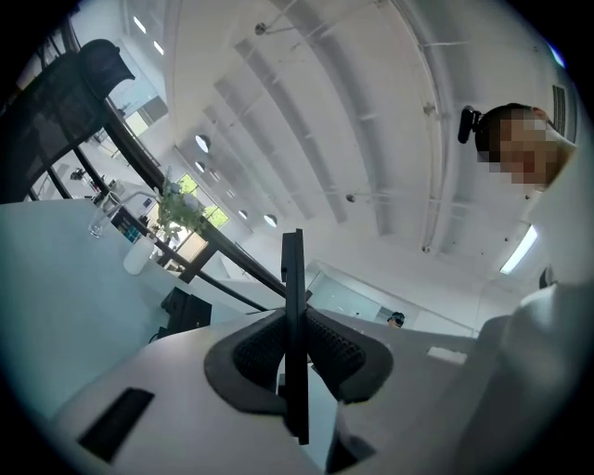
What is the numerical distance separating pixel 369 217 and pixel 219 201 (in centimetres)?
631.0

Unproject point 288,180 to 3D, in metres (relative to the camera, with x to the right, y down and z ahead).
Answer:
(-0.266, -1.829, 4.243)

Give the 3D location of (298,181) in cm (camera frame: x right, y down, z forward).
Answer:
(5.5, -174.5, 412.3)

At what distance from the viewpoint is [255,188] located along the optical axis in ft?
17.369

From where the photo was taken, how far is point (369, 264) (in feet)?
10.242

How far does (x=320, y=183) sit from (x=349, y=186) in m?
0.768

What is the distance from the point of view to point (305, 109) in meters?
2.210

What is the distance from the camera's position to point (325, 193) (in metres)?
3.611

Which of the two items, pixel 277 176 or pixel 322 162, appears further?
pixel 277 176

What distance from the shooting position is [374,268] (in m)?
3.005

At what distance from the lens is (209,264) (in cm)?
513.0

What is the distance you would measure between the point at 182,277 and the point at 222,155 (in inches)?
219.56

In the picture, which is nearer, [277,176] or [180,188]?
[180,188]

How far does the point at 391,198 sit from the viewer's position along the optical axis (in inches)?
96.15

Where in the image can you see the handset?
[294,314]

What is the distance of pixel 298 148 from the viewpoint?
3.136 m

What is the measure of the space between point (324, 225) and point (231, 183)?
4.410 metres

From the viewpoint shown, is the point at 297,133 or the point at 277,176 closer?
the point at 297,133
